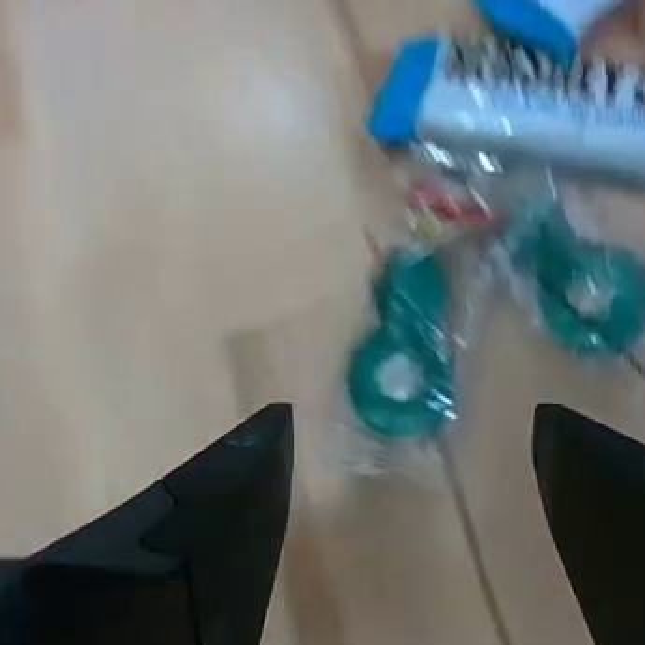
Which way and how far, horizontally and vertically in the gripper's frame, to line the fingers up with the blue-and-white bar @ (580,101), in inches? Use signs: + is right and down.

(1.5, -2.2)

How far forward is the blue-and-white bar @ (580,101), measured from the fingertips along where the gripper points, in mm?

57

